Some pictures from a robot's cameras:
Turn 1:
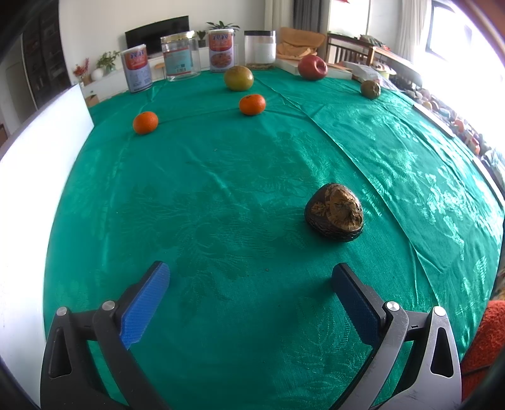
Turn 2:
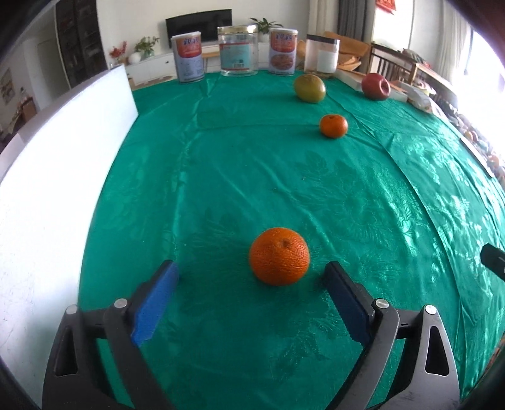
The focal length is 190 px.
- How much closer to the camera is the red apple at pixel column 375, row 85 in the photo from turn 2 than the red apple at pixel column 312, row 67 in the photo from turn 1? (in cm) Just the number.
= 4.8
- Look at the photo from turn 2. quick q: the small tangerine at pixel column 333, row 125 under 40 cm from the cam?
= Yes
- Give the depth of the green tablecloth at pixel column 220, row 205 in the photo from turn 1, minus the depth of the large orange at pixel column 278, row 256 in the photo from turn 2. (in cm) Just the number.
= 4.8
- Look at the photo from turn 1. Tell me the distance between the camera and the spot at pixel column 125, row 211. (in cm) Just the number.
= 14.0
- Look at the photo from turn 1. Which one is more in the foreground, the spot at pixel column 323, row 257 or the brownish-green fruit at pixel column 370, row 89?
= spot at pixel column 323, row 257
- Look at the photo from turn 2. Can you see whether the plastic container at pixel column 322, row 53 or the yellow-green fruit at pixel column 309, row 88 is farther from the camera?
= plastic container
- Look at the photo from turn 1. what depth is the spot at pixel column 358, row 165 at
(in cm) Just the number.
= 17.8
